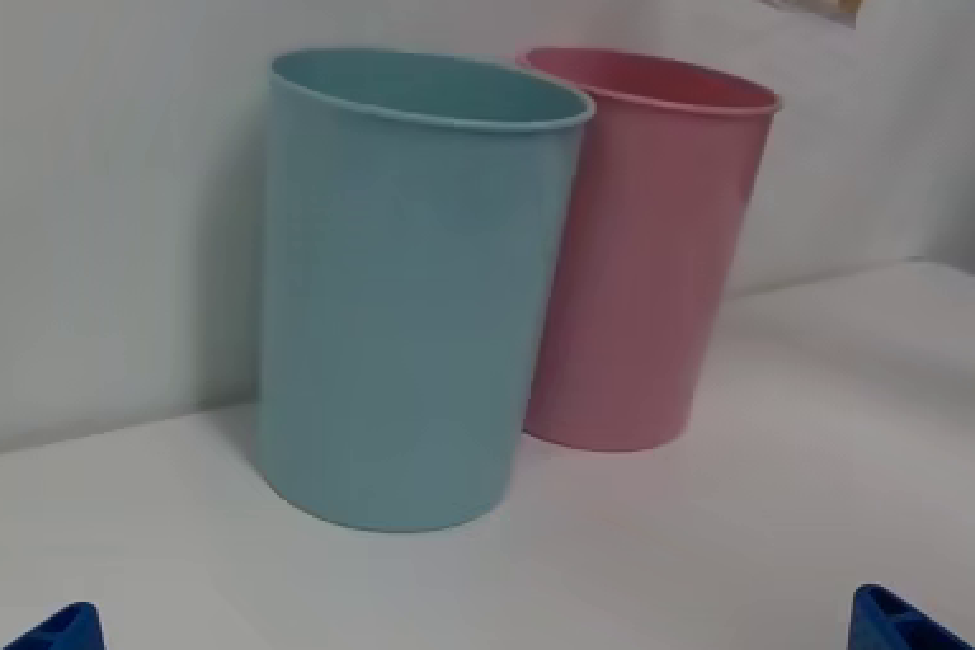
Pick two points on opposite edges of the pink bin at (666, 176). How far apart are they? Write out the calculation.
Physical size: about 25.2 cm
Edge pixels: (651, 57), (651, 445)
Size in the image = 445 - 57 = 388 px
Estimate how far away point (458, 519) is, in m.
0.506
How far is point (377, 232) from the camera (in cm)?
43.1
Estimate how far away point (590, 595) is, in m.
0.469
